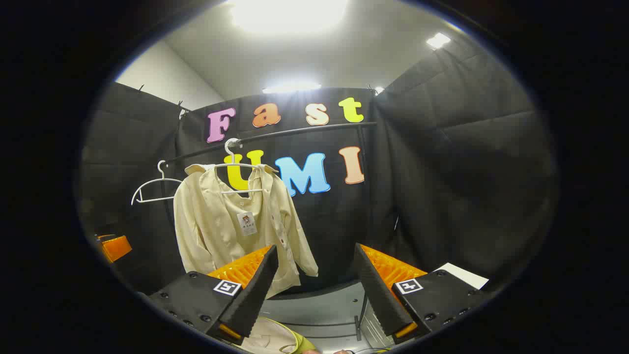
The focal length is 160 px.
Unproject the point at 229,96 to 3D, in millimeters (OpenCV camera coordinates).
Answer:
(-1554, -1716, 2126)

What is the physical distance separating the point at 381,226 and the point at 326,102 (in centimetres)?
120.5

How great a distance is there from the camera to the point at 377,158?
1101 millimetres

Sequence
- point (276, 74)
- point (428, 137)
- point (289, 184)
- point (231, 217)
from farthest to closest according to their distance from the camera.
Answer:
point (276, 74), point (289, 184), point (428, 137), point (231, 217)

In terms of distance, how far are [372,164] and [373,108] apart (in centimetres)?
57.8

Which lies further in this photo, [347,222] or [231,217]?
[347,222]

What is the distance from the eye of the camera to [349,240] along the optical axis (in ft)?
3.600

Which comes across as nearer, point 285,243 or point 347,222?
point 285,243

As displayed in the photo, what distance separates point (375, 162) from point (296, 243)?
867mm

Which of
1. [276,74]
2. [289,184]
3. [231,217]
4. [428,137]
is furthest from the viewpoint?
[276,74]

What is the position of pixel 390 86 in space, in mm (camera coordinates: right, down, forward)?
(591, -849, 929)

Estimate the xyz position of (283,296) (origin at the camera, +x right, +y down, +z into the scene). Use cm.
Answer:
(-29.0, 117.3, 102.0)

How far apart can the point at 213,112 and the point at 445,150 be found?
163.4 centimetres

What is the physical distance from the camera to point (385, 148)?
109.9 cm

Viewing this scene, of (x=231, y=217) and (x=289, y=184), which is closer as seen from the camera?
(x=231, y=217)

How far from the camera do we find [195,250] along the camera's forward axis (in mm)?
294

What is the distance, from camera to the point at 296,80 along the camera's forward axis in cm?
202.1

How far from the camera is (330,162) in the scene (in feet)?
3.493

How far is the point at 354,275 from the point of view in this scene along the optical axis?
3.711 feet

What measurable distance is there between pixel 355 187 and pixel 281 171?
1.725 ft

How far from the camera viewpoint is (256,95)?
3.409 ft

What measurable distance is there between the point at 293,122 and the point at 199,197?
917mm

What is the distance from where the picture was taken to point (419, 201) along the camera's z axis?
0.837m
